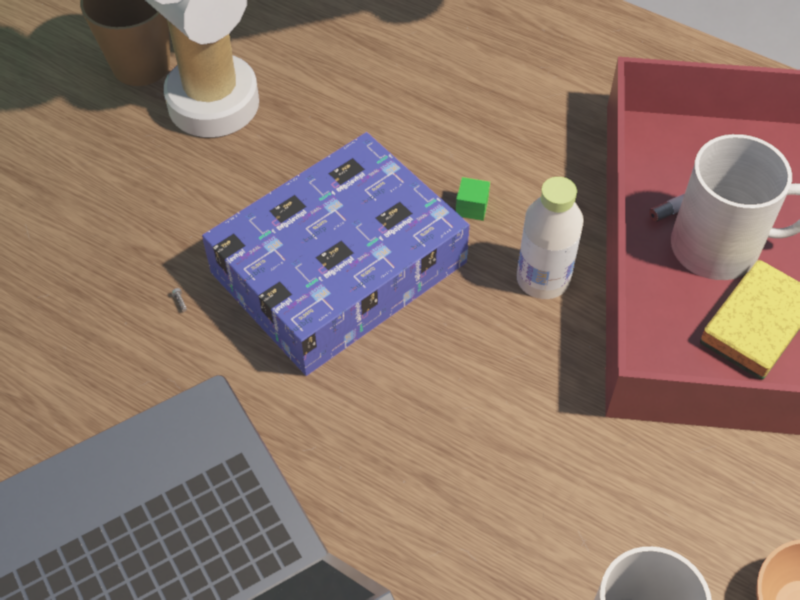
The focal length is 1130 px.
Q1. Work out how far the sponge at (756, 320) is from the camera's viewpoint.
A1. 104.4 cm

Q2. Could you estimate how far the bottle at (550, 240) is from the camera?
A2. 101.4 cm

Q3. If I'm looking through this camera, how far away is the battery at (666, 208)?
A3. 113.1 cm

